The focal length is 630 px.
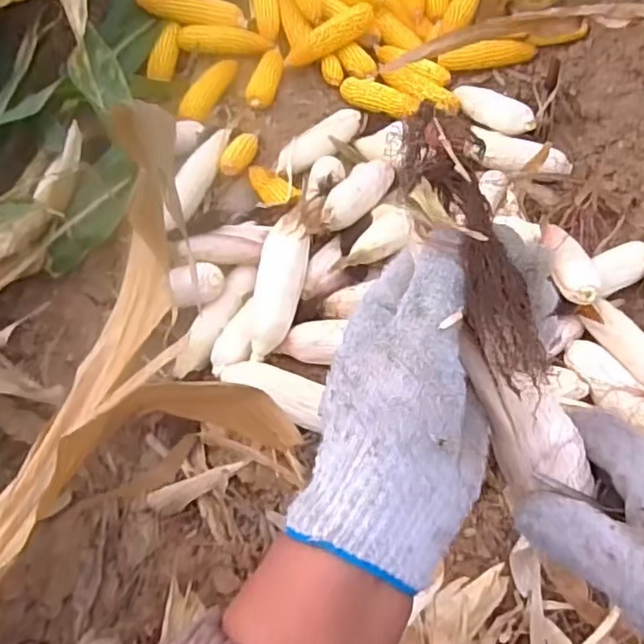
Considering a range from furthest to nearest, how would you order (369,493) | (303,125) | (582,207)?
(303,125)
(582,207)
(369,493)

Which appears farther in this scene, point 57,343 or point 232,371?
point 57,343

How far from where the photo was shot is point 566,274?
31.89 inches

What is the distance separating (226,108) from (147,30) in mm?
267

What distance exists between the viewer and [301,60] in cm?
118.0

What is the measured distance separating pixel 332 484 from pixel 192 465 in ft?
2.027

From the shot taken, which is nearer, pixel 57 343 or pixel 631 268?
pixel 631 268

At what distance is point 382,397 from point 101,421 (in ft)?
1.109

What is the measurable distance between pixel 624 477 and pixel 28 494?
45.0 centimetres

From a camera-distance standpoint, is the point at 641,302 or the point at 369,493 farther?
the point at 641,302

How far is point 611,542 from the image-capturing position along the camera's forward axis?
282mm

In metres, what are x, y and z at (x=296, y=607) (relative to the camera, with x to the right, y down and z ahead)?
(-0.009, 0.109, 0.248)

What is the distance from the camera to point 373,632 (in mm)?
255

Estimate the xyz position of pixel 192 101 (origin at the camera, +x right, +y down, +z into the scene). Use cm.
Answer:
(-23.5, -41.0, 118.6)

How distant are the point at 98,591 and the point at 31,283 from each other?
1.546 ft

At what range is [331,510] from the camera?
0.835 ft

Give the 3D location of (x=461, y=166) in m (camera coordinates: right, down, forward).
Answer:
(0.060, -0.066, 0.259)

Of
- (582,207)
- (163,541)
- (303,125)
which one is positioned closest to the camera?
(163,541)

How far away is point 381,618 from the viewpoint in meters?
0.257

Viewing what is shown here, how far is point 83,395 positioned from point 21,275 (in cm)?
50.1

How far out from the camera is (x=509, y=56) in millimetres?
1159

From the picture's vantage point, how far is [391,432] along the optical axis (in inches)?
9.86

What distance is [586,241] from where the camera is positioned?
934mm
